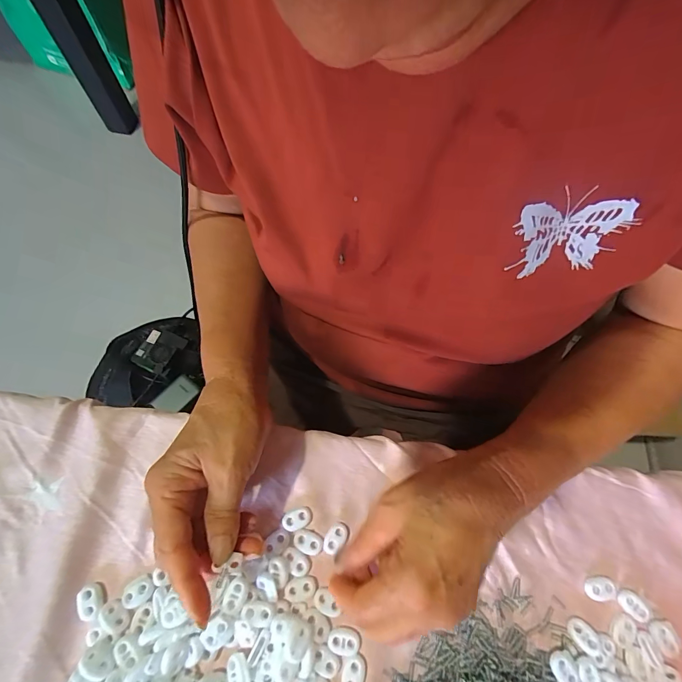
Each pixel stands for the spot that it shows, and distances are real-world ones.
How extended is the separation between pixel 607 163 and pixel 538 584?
291 millimetres

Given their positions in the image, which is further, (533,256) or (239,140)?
(239,140)

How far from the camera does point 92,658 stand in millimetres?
241

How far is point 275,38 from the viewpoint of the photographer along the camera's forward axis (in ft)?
0.618

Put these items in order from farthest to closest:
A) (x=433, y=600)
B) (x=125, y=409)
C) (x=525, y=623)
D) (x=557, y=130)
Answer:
(x=125, y=409) > (x=525, y=623) > (x=433, y=600) > (x=557, y=130)

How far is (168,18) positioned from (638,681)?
1.706ft

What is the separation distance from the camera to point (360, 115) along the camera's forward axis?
18.3 centimetres

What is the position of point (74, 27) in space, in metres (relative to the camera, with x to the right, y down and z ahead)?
(-0.680, -0.800, 0.922)

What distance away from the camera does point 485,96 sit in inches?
6.33

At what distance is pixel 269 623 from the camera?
25.1 centimetres

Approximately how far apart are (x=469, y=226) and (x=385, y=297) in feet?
0.267

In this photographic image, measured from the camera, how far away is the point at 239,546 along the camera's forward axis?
9.48 inches

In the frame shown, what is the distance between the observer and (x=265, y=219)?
0.253 m

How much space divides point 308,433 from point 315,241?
163 mm

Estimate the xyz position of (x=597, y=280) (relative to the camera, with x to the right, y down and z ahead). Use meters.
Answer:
(0.154, -0.037, 0.217)

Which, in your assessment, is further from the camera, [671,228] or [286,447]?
[286,447]

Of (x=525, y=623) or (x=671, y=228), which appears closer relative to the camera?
(x=671, y=228)

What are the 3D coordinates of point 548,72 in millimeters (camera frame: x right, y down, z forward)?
(88, -113, 153)

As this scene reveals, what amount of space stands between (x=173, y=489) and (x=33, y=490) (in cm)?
15.2

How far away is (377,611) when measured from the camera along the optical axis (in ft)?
0.698

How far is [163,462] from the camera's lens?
23.5 cm

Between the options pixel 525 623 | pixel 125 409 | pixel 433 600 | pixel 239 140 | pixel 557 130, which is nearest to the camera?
pixel 557 130

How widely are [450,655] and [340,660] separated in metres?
0.078
